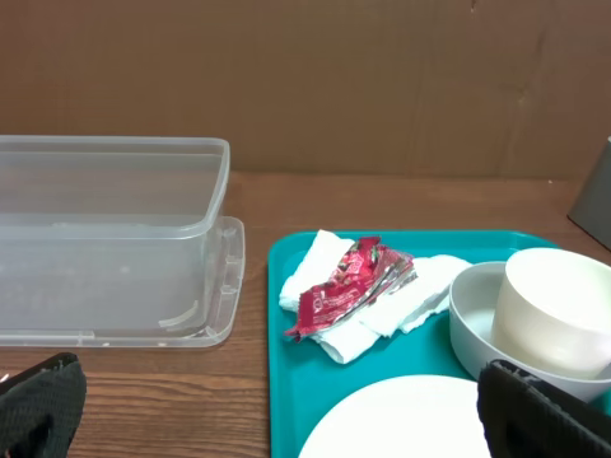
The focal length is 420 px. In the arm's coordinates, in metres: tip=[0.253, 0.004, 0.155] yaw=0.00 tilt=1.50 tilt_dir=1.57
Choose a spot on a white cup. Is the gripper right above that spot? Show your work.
White cup: at (575, 331)
Going straight down, the gripper lands: below the picture
Offset right in the picture ≈ 0.163 m
Offset up in the picture ≈ 0.101 m
Picture right, in the arm's axes = (cos(yaw), sin(yaw)) = (cos(0.00), sin(0.00)) = (1.000, 0.000)
Picture up, in the arm's axes = (-sin(yaw), cos(yaw)) = (0.000, 1.000)
Move = offset right · picture right + offset up · picture up = 0.163 · (1.000, 0.000) + 0.101 · (0.000, 1.000) = (0.163, 0.101) m
Target = tip + move = (0.253, 0.004) + (0.163, 0.101) = (0.416, 0.105) m
Distance to move = √(0.163² + 0.101²) = 0.192 m
Lined up (within 0.02 m)? 0.192 ≥ 0.02, so no
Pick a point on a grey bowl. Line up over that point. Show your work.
Grey bowl: at (476, 285)
Going straight down, the gripper lands: below the picture
Offset right in the picture ≈ 0.161 m
Offset up in the picture ≈ 0.204 m
Picture right, in the arm's axes = (cos(yaw), sin(yaw)) = (cos(0.00), sin(0.00)) = (1.000, 0.000)
Picture up, in the arm's axes = (-sin(yaw), cos(yaw)) = (0.000, 1.000)
Move = offset right · picture right + offset up · picture up = 0.161 · (1.000, 0.000) + 0.204 · (0.000, 1.000) = (0.161, 0.204) m
Target = tip + move = (0.253, 0.004) + (0.161, 0.204) = (0.414, 0.208) m
Distance to move = √(0.161² + 0.204²) = 0.260 m
Already lined up (within 0.02 m)? 0.260 ≥ 0.02, so no
